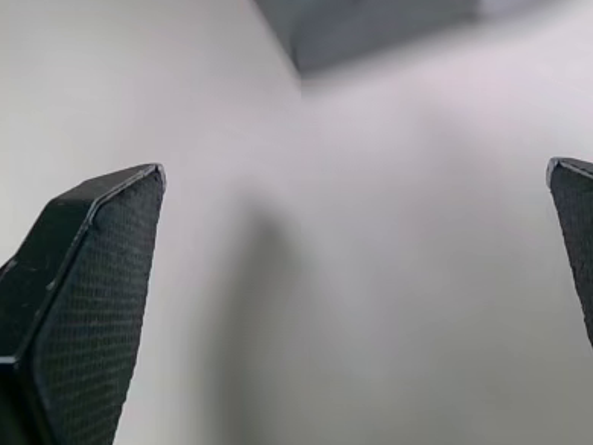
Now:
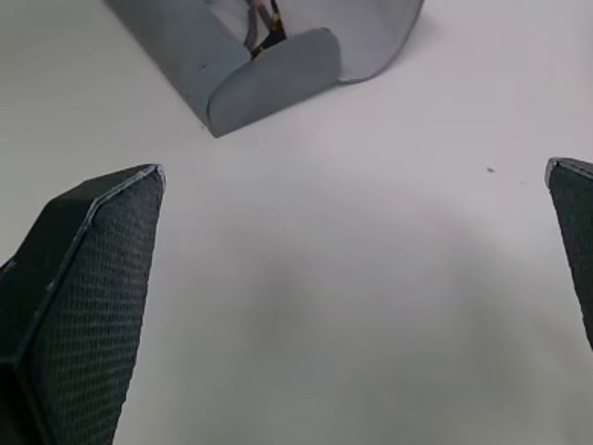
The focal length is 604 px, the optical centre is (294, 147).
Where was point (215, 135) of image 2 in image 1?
[302, 77]
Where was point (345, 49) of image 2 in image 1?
out of view
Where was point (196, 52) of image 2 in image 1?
out of view
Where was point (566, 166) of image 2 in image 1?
on the gripper
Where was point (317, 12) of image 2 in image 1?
out of view
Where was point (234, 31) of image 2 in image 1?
out of view
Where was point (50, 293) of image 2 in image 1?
on the gripper
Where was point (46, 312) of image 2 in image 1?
on the gripper
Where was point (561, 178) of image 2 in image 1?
on the gripper
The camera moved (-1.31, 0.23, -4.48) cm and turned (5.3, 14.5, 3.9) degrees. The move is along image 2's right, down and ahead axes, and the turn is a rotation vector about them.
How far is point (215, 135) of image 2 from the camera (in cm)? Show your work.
In image 1: (302, 77)
Lens distortion: small
With the camera's turn undone = (302, 77) rotated by (-5.3, -14.5, -3.9) degrees = (144, 137)
Parallax in x = 144 − 215 = -71 px
Pixels from centre = 144 − 294 = -150 px
Depth = (focal length × move right − pixels from centre × move ahead) / parallax = (604 × (-1.31) − (-150) × (-4.48)) / (-71) = (-791.24 − 672) / (-71) = -1463.24 / (-71) = 20.6 cm
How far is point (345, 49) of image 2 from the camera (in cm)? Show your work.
In image 1: out of view, so can't triangulate
Depth ≈ 25.2 cm
